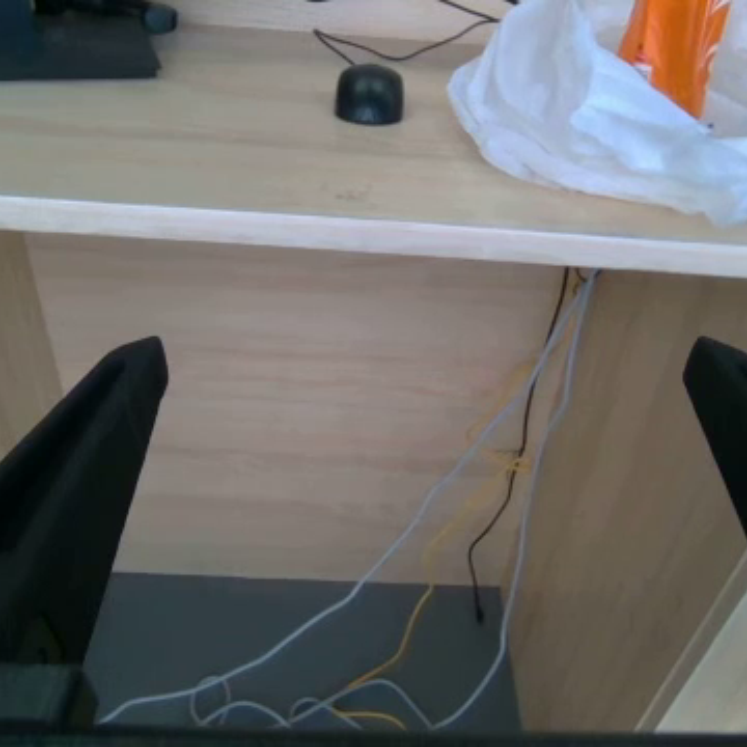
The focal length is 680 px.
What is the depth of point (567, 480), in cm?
93.9
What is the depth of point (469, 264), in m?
0.874
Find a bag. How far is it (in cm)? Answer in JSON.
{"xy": [573, 125], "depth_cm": 34.2}
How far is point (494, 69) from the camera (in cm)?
44.0
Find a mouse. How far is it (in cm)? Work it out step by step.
Position in the image: (370, 90)
Opposite edges: (337, 95), (403, 95)
Apparent size = 403 - 337 = 66 px
Real size ~ 4.9 cm
Distance = focal length * real size / apparent size = 680 * 4.9 / 66 = 50.5 cm
